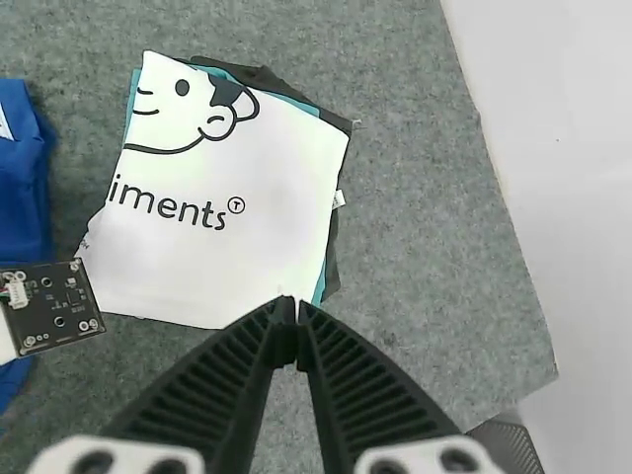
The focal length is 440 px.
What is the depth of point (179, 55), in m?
0.354
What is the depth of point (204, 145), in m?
0.299
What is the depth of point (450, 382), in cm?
40.8
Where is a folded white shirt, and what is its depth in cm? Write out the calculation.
Location: (226, 226)
Opposite edges: (178, 323), (255, 89)
Size in the image = √((255 - 178)² + (323 - 89)²) = 246 px
True size ≈ 16.6 cm
Distance = focal length × true size / size in the image = 440 × 16.6 / 246 = 29.7 cm
